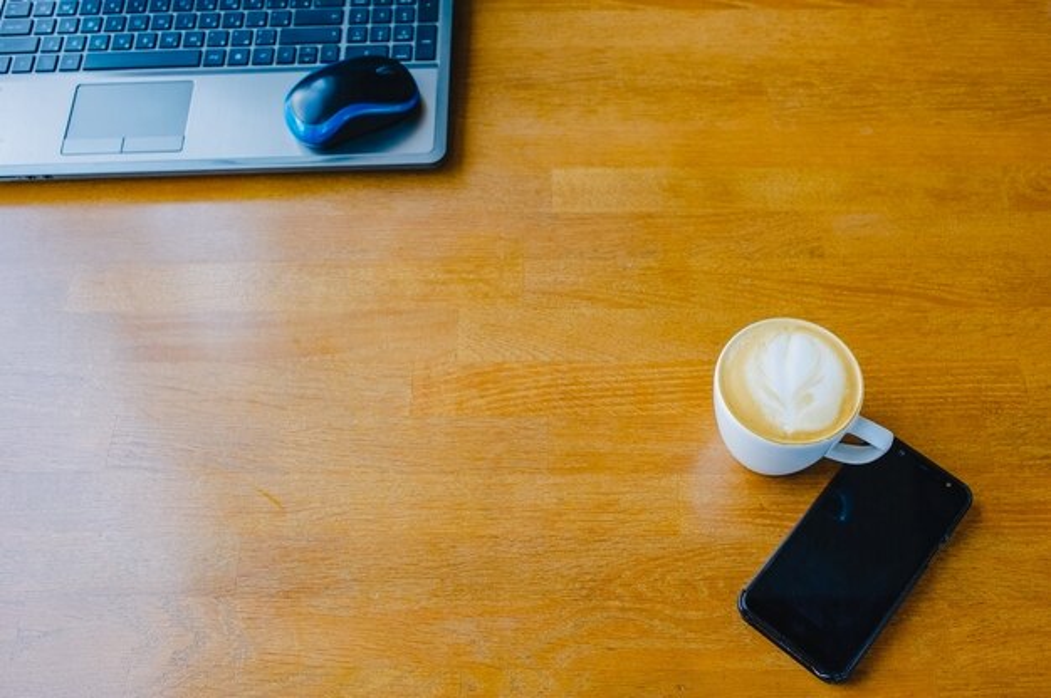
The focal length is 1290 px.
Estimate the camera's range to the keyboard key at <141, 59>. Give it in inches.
The keyboard key at <141, 59> sits about 37.3 inches away.
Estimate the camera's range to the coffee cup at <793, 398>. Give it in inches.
The coffee cup at <793, 398> sits about 30.2 inches away.
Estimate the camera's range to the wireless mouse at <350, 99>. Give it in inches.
The wireless mouse at <350, 99> sits about 35.0 inches away.
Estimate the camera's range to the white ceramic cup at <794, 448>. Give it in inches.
The white ceramic cup at <794, 448> sits about 29.8 inches away.
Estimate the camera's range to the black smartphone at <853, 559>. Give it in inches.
The black smartphone at <853, 559> sits about 30.7 inches away.
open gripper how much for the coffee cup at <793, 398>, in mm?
That'd be about 95 millimetres.
